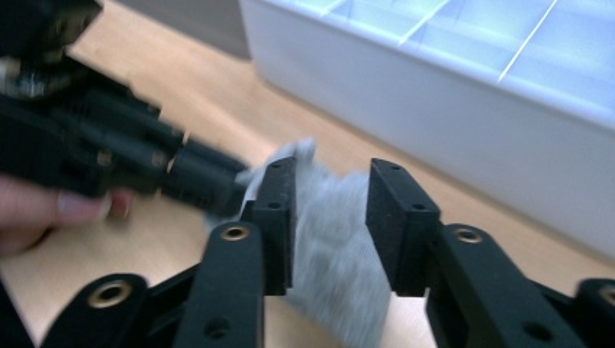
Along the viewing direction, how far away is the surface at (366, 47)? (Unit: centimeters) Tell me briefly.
Roughly 16.9 cm from the viewpoint.
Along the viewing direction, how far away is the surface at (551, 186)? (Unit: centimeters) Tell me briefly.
Roughly 15.4 cm from the viewpoint.
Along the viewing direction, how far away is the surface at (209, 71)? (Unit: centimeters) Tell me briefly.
Roughly 27.7 cm from the viewpoint.
